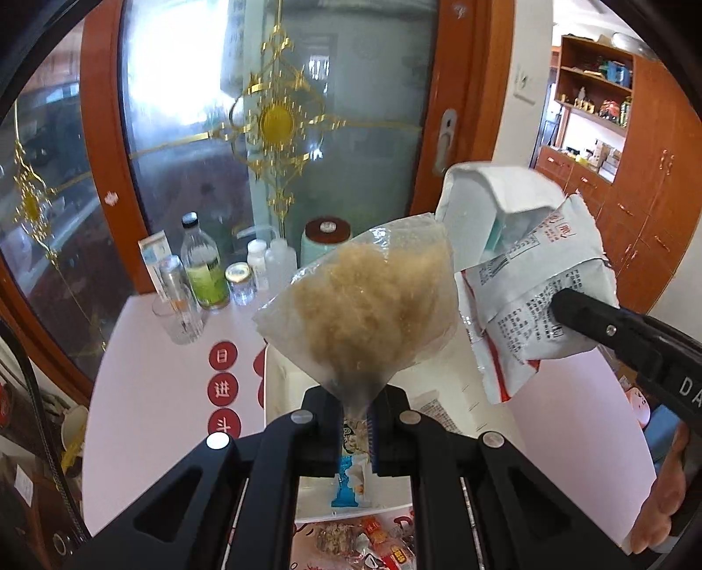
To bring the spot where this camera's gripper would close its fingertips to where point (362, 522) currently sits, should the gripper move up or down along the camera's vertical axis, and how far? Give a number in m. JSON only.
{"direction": "down", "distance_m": 0.241}

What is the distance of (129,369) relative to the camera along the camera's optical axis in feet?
1.242

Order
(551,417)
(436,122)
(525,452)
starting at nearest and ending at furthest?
(525,452), (551,417), (436,122)

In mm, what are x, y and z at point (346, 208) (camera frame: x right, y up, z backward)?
(-5, 195, -572)

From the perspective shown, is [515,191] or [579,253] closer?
[579,253]

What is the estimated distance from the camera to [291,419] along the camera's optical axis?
0.080 meters

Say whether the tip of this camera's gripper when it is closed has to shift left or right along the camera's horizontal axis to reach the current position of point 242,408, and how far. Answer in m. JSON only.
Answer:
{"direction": "left", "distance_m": 0.164}

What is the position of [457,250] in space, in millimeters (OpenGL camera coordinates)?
(226, 98, -527)

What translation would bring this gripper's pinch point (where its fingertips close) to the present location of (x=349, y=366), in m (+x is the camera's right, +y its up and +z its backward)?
(0.001, 0.012, 0.042)

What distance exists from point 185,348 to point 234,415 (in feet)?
0.569

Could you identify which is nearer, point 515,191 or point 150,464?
point 150,464

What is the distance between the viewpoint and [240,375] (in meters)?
0.410

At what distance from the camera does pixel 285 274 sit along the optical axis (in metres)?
0.503

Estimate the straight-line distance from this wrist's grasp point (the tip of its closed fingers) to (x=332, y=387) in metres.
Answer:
0.041

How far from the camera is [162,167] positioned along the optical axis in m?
0.378

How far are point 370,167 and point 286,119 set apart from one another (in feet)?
0.662

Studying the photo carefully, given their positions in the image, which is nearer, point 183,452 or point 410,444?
point 410,444

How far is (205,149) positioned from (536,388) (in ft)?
2.530

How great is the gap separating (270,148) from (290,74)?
0.148m

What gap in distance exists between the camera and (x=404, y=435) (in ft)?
0.246

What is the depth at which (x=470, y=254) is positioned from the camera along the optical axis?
1.600 feet

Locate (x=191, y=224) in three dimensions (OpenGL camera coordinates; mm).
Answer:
(-267, 123, -390)

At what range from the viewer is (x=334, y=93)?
0.388 m

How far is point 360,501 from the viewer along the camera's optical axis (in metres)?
0.273

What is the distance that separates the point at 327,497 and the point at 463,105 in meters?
0.738

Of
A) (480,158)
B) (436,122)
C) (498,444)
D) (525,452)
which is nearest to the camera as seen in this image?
(498,444)

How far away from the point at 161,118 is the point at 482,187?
593mm
